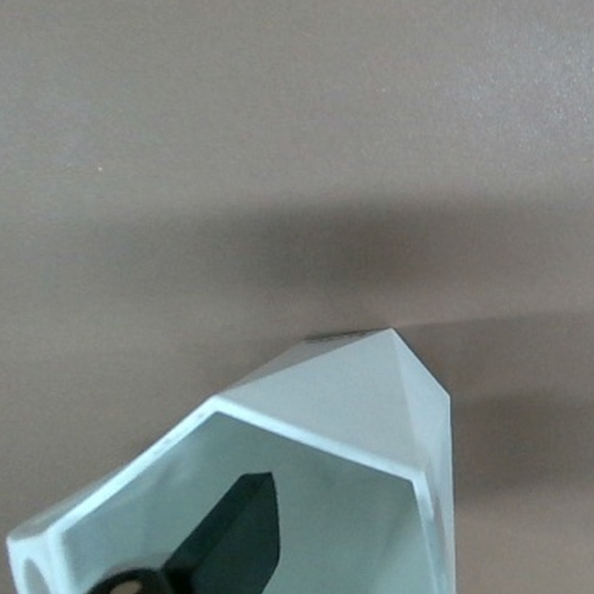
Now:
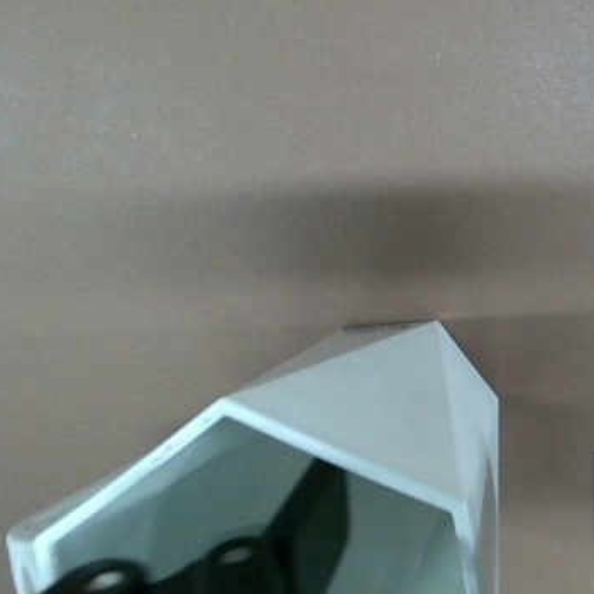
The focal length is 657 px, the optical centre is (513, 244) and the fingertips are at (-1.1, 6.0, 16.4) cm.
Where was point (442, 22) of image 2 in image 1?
[386, 60]
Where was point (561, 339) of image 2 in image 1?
[504, 340]
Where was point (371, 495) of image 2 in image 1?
[336, 490]
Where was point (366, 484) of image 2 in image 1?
[338, 472]
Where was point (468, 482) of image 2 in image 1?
[427, 469]
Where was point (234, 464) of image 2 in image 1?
[216, 460]
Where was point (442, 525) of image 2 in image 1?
[404, 511]
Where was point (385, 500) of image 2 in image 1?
[350, 490]
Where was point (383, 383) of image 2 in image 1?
[349, 382]
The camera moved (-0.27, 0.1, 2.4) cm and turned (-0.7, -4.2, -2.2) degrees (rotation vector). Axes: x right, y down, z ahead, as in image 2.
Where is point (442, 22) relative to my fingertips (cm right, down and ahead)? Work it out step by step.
Match in image 1: (386, 60)
Lens distortion: small
Corrected for the turn = (386, 60) rotated by (0.7, 4.2, 2.2) degrees = (442, 50)
Disparity in y = 50 - 22 = 28 px
Pixels from centre = 50 - 244 = -194 px
Depth = (focal length · move down - pixels from centre · move ahead) / disparity = (657 · 0.1 - (-194) · 2.4) / 28 = (65.7 - (-465.6)) / 28 = 531.3 / 28 = 19.0 cm
Right of the camera = (x - centre x) · depth / focal length = (442 - 513) · 19.0 / 657 = -2.1 cm
Down from the camera = (y - centre y) · depth / focal length = (22 - 244) · 19.0 / 657 = -6.4 cm
Offset = (right, down, depth) - fingertips = (-2.1, -6.4, 19.0) - (-1.1, 6.0, 16.4) = (-1.0, -12.4, 2.6) cm
Between the fingers? no
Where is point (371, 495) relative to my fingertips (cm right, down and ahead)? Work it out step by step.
Match in image 1: (336, 490)
Lens distortion: small
Corrected for the turn = (336, 490) rotated by (0.7, 4.2, 2.2) degrees = (378, 471)
Disparity in y = 471 - 495 = -24 px
Pixels from centre = 471 - 244 = 227 px
Depth = (focal length · move down - pixels from centre · move ahead) / disparity = (657 · 0.1 - 227 · 2.4) / (-24) = (65.7 - 544.8) / (-24) = -479.1 / (-24) = 20.0 cm
Right of the camera = (x - centre x) · depth / focal length = (371 - 513) · 20.0 / 657 = -4.3 cm
Down from the camera = (y - centre y) · depth / focal length = (495 - 244) · 20.0 / 657 = 7.6 cm
Offset = (right, down, depth) - fingertips = (-4.3, 7.6, 20.0) - (-1.1, 6.0, 16.4) = (-3.2, 1.6, 3.6) cm
Between the fingers? no
